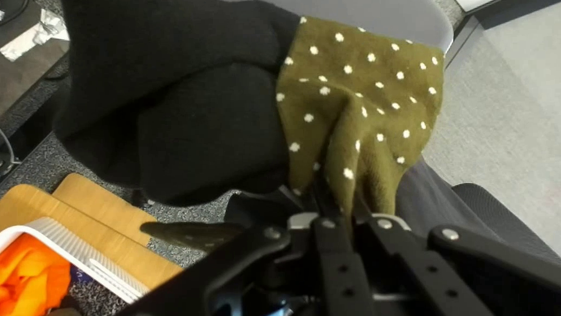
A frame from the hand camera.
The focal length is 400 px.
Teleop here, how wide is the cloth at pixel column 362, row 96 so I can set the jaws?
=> My estimate is 6.7 cm.
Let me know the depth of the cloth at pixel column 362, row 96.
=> Looks like 16.8 cm.
